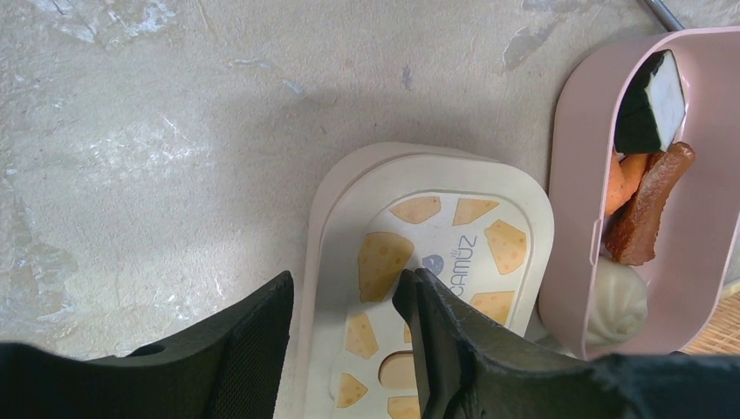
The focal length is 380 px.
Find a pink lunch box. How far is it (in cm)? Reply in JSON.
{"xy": [699, 175], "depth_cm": 21.8}
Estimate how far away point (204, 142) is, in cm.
16.1
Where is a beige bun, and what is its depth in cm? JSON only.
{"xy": [620, 301], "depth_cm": 20.9}
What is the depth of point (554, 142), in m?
0.200
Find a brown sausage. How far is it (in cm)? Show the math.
Position in the image: (649, 210)
Opposite edges: (622, 263), (671, 145)
Size in pixels = √((671 − 622)² + (263 − 145)²) = 128 px
Physical size ≈ 7.0 cm
Distance = focal length × physical size ÷ size in pixels = 380 × 7.0 ÷ 128 = 20.8 cm
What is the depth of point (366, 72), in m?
0.170
